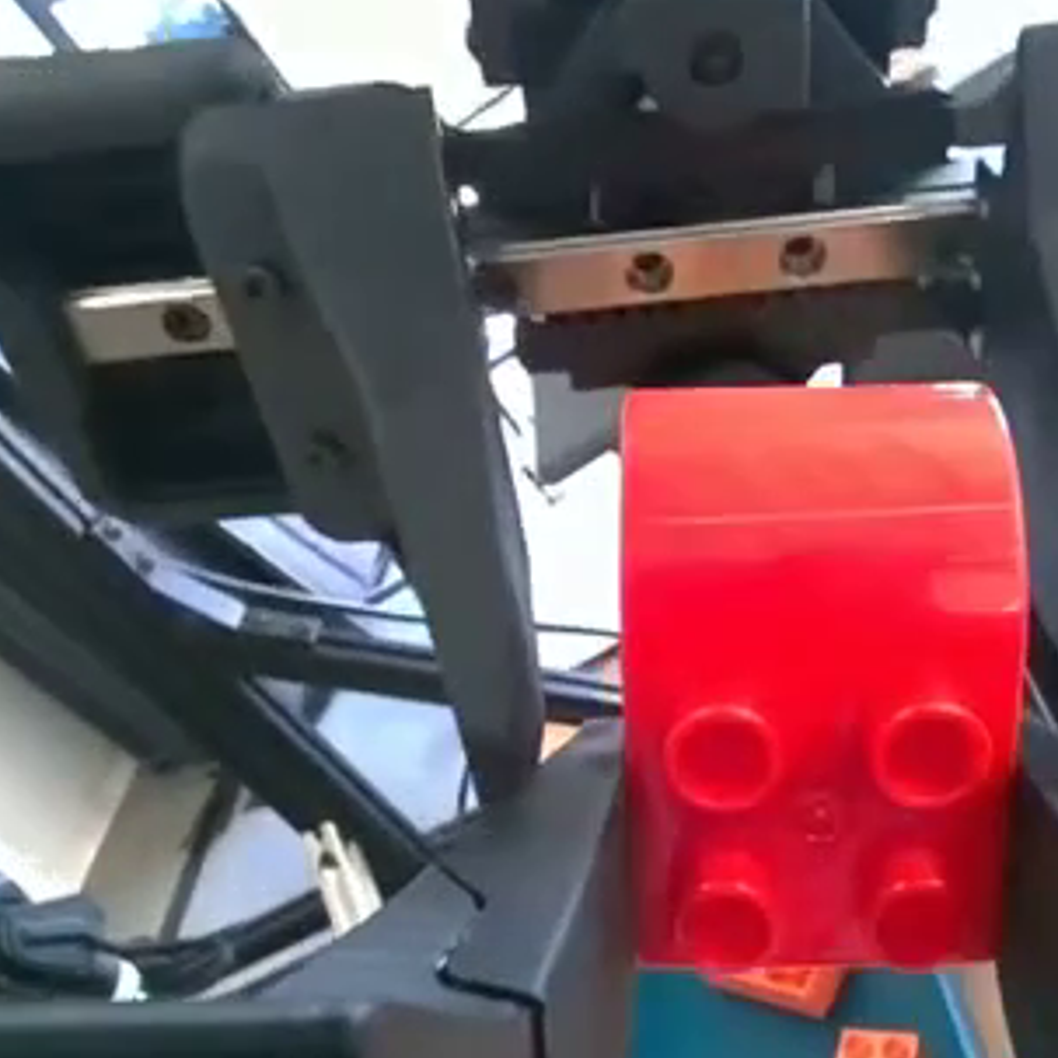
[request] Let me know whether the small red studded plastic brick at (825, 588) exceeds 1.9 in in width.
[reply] No
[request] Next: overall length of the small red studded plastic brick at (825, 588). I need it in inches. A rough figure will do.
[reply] About 2 in
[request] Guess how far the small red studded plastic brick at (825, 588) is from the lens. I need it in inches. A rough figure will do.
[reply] About 3 in
